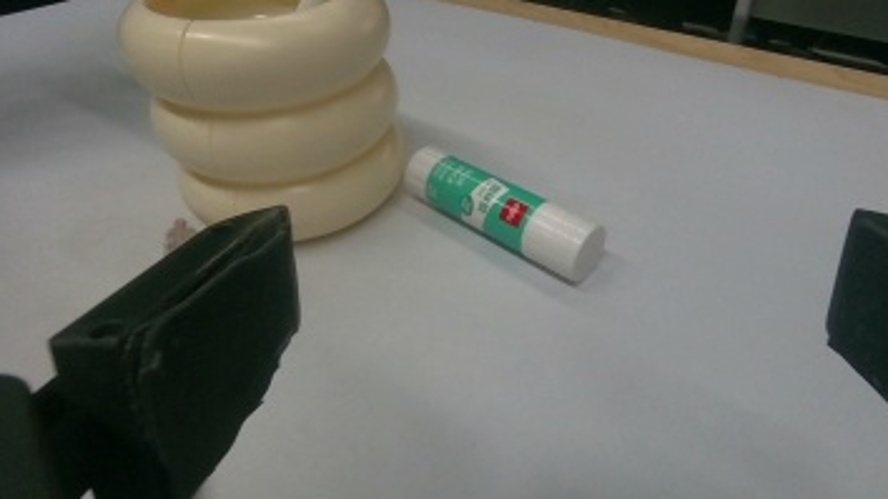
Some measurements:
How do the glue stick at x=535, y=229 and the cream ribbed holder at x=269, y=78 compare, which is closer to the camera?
cream ribbed holder
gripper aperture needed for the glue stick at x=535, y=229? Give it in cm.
2.5
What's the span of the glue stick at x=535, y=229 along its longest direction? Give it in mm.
98
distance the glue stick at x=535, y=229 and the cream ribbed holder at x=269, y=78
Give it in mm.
113
